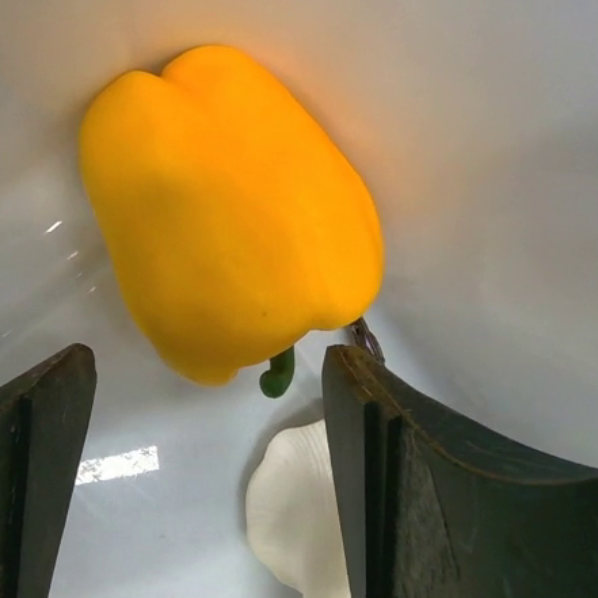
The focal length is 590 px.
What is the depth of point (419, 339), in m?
0.209
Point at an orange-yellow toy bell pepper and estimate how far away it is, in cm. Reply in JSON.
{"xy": [233, 214], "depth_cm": 14.4}
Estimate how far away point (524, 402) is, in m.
0.183
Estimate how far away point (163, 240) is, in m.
0.148
